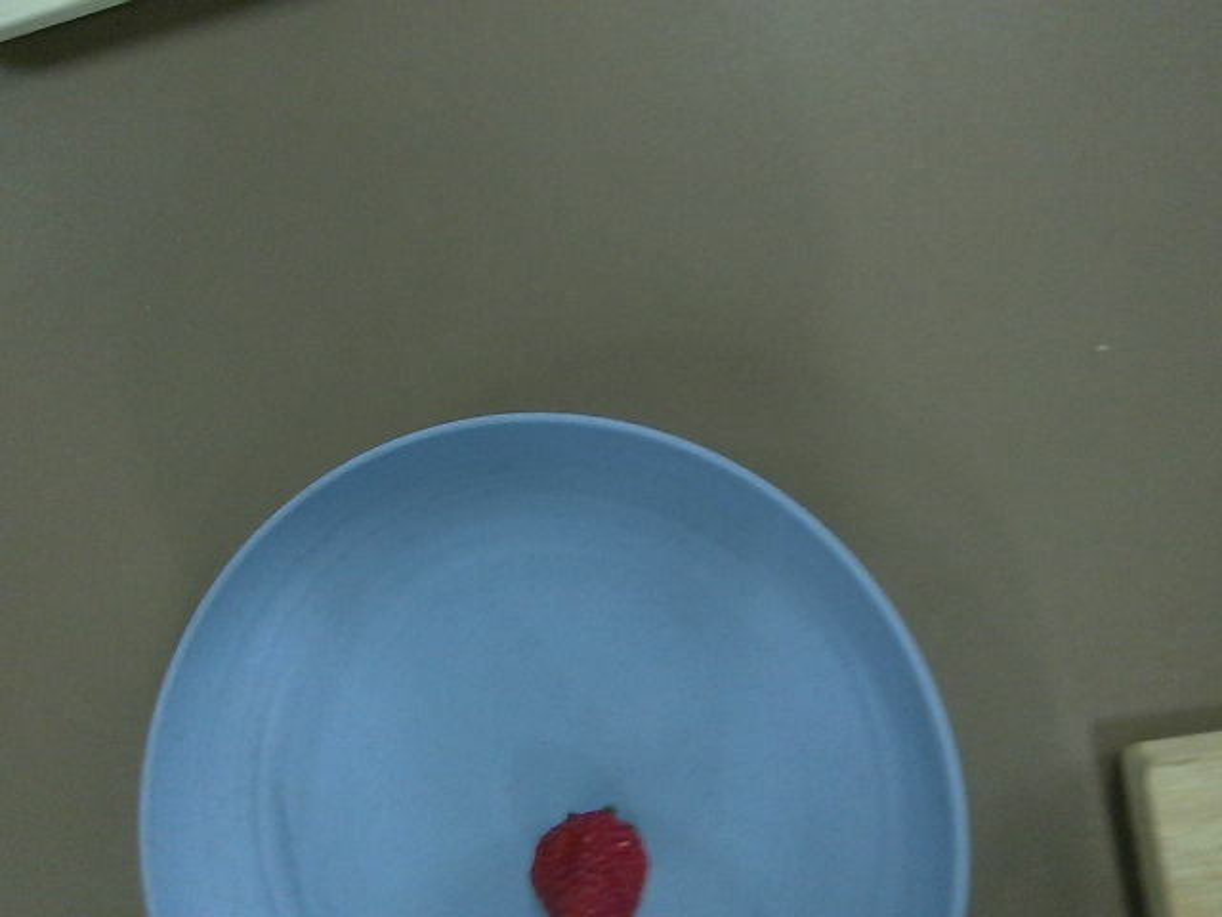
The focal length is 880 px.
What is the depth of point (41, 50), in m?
0.265
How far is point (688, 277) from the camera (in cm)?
23.5
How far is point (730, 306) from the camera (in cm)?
23.4
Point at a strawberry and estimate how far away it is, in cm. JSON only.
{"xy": [592, 864], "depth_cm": 22.0}
